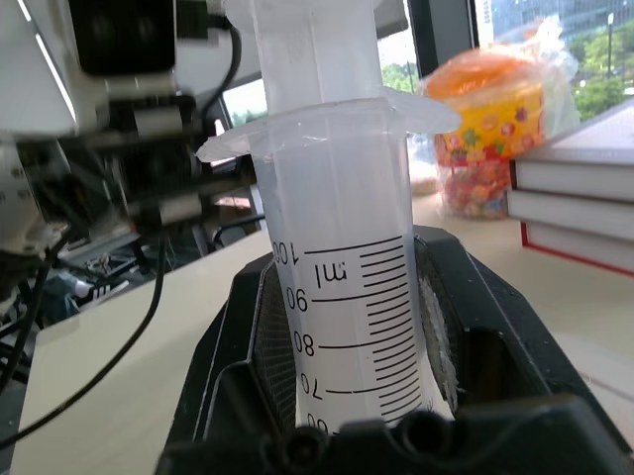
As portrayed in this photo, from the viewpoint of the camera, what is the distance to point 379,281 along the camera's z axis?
79 mm

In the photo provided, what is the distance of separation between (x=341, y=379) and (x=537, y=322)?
0.134ft

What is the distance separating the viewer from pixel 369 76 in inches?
3.17

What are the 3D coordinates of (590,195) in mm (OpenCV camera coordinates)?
(230, -35, 319)

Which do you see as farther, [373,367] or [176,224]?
[176,224]

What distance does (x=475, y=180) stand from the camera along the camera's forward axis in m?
0.457

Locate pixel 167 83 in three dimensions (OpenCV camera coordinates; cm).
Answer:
(-5.7, -6.0, 15.1)

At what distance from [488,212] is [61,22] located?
44.3cm

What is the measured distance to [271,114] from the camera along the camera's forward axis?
8.4cm

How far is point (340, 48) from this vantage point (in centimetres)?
7.7

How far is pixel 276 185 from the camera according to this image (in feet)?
0.268

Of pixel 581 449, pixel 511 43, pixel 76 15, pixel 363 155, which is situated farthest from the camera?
pixel 511 43

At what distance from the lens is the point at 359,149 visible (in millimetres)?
77

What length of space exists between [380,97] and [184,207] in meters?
0.110

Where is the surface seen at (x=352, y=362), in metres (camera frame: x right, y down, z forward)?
(0.008, 0.027, 0.083)

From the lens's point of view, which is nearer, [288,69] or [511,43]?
[288,69]

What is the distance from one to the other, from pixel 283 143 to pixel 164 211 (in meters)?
0.099

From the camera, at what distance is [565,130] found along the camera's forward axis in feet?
1.435

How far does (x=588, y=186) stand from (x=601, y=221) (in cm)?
3.1

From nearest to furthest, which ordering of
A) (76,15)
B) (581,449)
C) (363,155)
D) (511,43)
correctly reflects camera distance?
(581,449) < (363,155) < (76,15) < (511,43)

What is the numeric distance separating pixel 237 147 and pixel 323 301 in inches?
1.53

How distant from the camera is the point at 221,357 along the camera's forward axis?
6.3 cm

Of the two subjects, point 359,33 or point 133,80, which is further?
point 133,80
